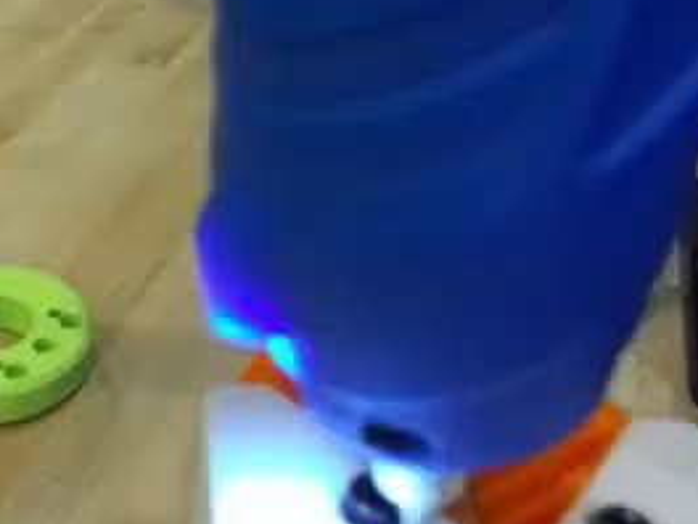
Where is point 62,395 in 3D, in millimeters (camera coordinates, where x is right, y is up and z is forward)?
(-117, -55, 381)

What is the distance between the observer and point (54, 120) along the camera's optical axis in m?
0.585

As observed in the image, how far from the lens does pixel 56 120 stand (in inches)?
23.06

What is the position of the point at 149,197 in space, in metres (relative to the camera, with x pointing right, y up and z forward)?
(-0.111, 0.036, 0.527)

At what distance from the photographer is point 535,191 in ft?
0.330

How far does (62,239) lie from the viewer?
482mm

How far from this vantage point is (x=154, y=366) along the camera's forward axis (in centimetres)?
41.4

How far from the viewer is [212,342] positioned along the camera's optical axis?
0.434m

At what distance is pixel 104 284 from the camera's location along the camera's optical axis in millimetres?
456

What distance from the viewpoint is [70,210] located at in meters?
0.506

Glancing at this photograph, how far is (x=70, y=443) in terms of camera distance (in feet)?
1.214

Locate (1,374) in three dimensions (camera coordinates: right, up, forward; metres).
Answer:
(-0.138, -0.045, 0.368)
